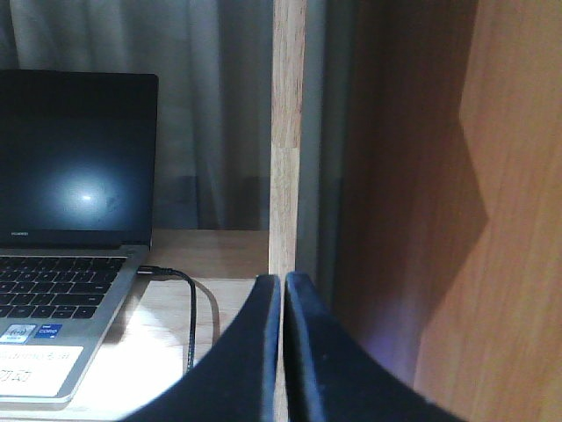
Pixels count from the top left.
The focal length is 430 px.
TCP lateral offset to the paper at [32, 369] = 19.0 centimeters to the left.
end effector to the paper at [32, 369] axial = 16.9 centimeters.
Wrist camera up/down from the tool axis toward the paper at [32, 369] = Down.
